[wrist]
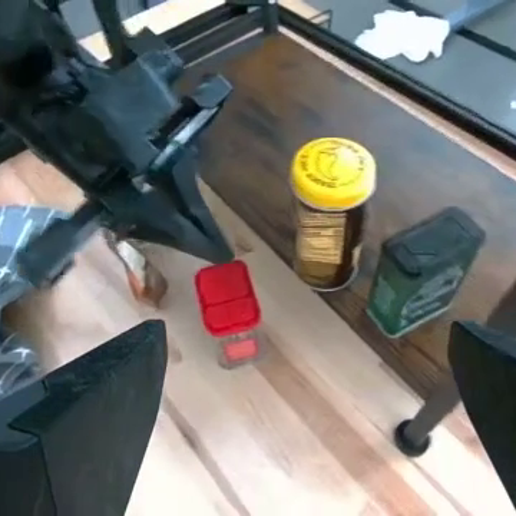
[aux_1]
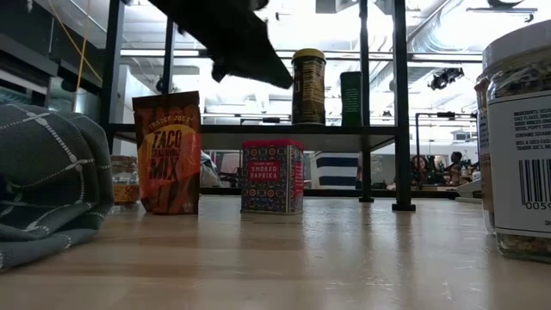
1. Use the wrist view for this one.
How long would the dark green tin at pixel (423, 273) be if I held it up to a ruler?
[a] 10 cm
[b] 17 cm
a
